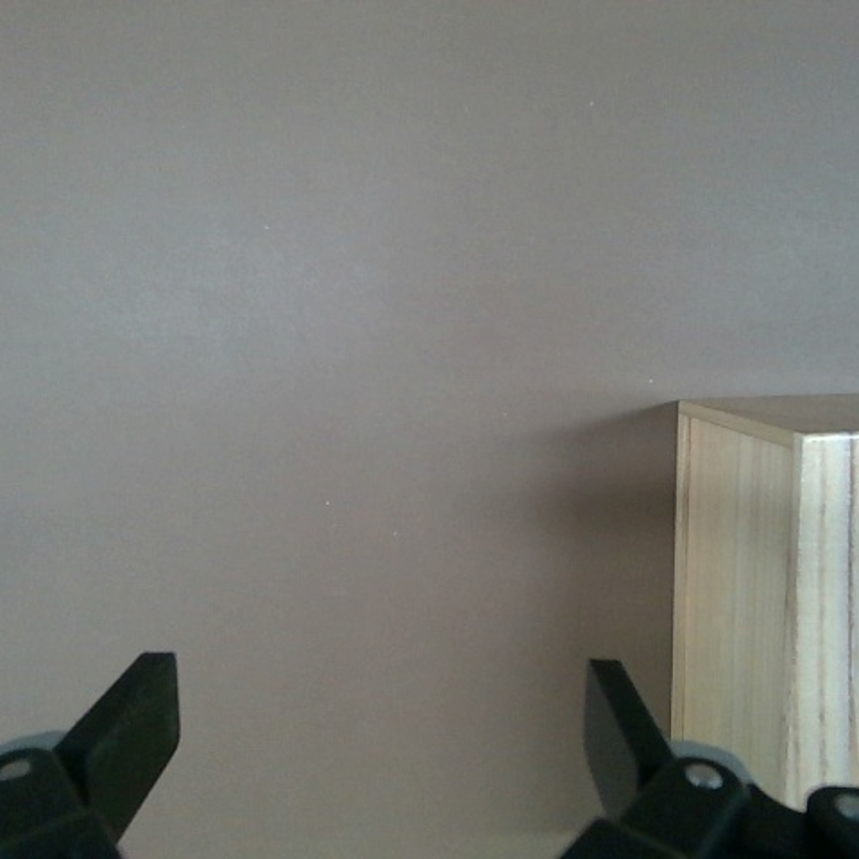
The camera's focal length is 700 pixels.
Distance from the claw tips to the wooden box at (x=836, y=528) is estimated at 0.34 m.
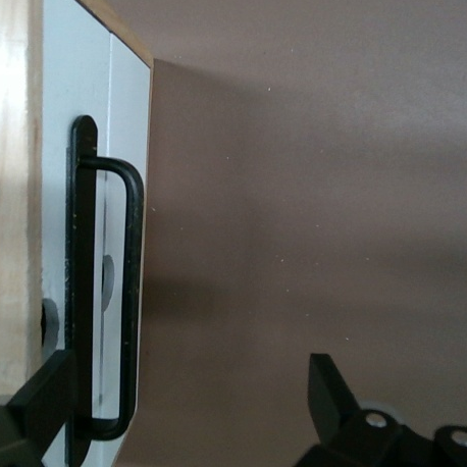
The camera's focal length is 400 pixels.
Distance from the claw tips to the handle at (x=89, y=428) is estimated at 0.10 m.
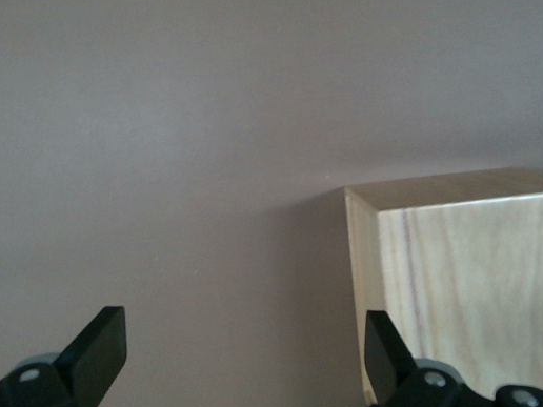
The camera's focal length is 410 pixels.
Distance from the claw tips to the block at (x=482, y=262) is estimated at 0.36 m.
